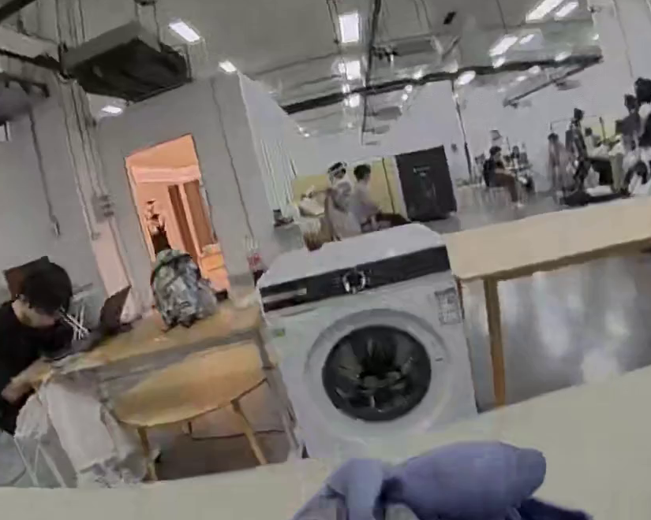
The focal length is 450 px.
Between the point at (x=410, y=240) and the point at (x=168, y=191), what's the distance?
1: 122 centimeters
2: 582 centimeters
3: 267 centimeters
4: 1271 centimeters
2
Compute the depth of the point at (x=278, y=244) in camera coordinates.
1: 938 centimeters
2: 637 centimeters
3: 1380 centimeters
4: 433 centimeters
2
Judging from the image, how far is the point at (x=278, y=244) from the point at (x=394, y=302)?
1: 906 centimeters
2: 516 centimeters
2
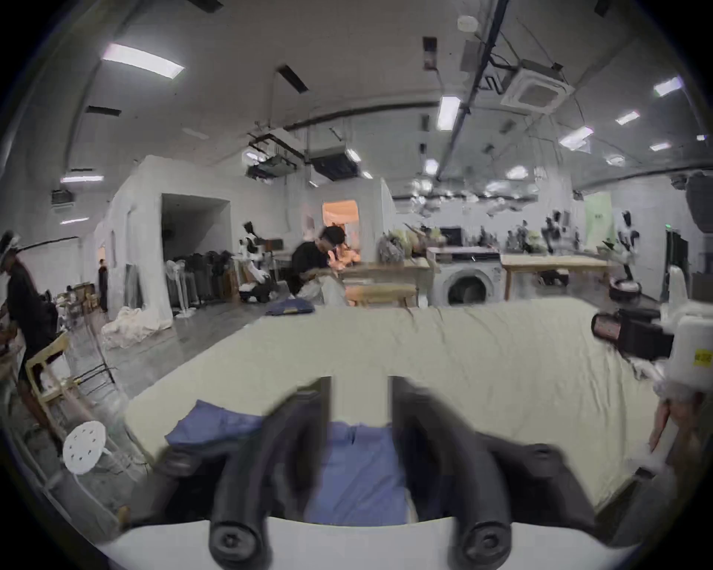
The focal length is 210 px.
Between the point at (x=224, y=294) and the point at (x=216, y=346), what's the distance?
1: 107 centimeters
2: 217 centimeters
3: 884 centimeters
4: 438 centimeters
4
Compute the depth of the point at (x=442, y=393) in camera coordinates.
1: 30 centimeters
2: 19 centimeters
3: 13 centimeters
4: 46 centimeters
4
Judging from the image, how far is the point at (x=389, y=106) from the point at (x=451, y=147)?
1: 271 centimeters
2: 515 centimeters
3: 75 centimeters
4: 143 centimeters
1
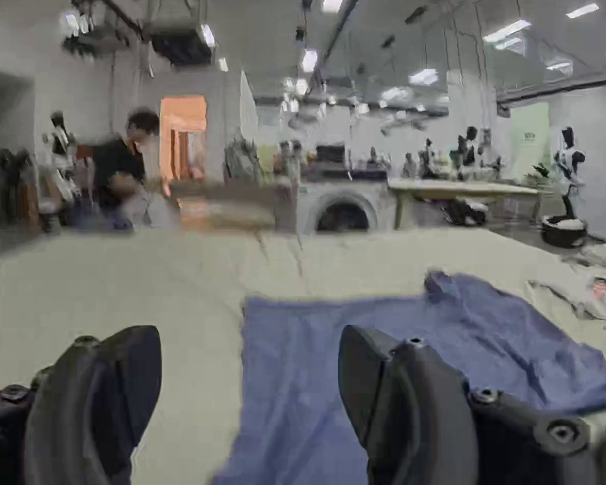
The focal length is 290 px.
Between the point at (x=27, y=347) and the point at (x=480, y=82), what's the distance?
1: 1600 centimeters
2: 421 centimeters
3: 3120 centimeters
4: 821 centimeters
4
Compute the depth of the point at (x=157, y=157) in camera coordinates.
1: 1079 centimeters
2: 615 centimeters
2
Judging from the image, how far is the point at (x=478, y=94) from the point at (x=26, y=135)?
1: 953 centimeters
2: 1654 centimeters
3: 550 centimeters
1
